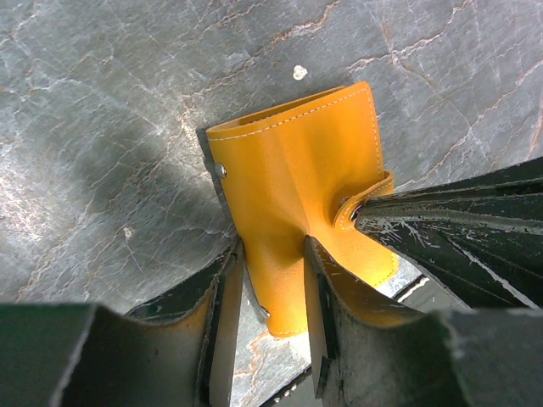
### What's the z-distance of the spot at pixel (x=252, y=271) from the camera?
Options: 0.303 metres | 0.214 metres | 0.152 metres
0.152 metres

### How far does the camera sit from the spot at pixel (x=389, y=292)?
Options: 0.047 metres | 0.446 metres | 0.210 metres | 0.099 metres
0.210 metres

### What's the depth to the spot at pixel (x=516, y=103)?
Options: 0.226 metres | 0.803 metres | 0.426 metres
0.226 metres

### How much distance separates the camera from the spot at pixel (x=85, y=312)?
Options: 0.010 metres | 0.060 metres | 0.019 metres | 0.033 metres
0.033 metres

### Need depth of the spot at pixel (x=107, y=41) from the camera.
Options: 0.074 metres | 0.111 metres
0.111 metres

